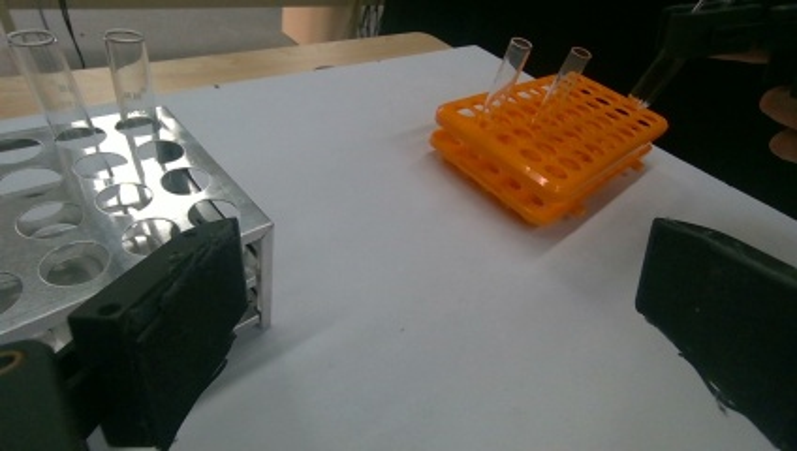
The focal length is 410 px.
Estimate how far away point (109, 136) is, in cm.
18.0
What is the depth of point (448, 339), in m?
0.230
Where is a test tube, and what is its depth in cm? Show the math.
Position in the image: (125, 46)
Edge pixels: (122, 29), (139, 125)
Span in the image = √((139 − 122)² + (125 − 29)²) = 97 px
Physical span ≈ 4.1 cm
Depth = focal length × physical span / span in the image = 410 × 4.1 / 97 = 17.3 cm
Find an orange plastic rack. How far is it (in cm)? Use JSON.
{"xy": [540, 153], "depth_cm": 30.9}
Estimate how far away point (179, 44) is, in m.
1.825
